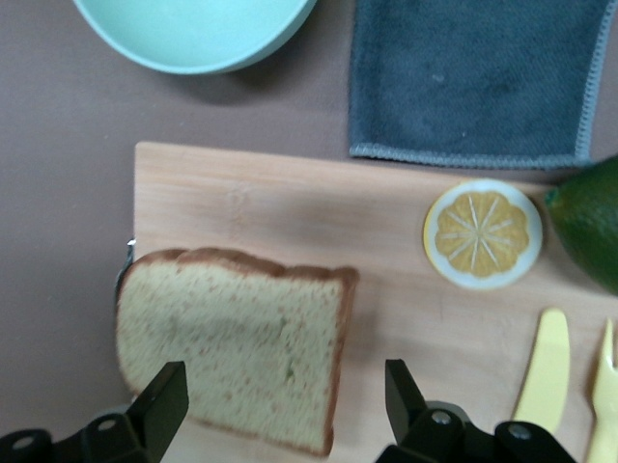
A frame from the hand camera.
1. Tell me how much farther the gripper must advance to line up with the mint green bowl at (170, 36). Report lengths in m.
0.057
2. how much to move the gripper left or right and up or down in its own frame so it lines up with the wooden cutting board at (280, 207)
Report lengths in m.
0.006 to the left, then 0.068 up
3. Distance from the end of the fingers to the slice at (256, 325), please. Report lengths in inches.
2.2
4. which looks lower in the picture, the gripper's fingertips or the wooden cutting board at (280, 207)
the gripper's fingertips
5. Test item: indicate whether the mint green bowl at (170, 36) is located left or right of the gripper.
left
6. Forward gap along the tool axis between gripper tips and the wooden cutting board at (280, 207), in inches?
2.4
